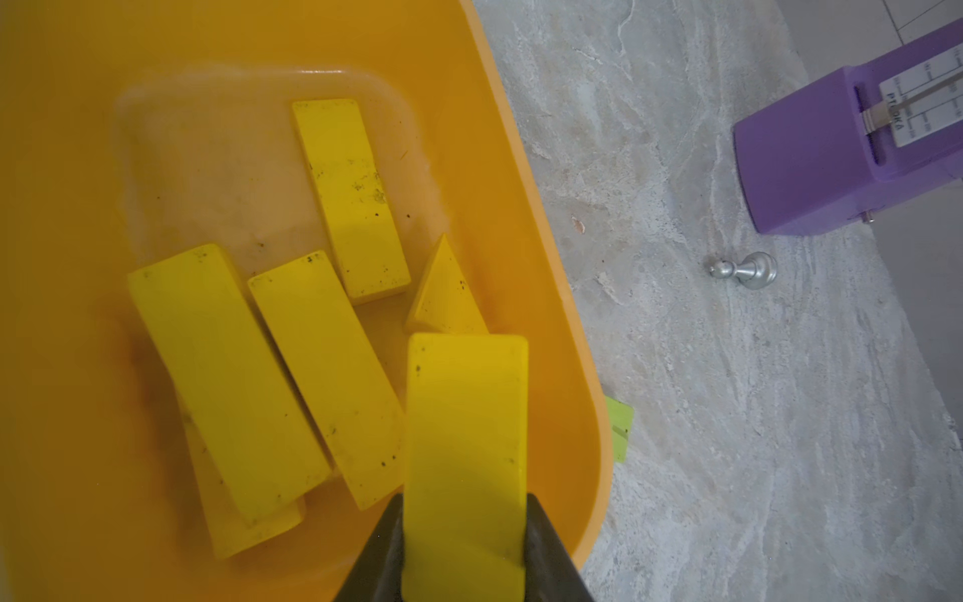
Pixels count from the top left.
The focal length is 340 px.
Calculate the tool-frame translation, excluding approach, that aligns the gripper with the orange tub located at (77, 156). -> 13.5cm left; 8.2cm up
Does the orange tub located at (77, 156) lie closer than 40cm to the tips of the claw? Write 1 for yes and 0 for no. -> 1
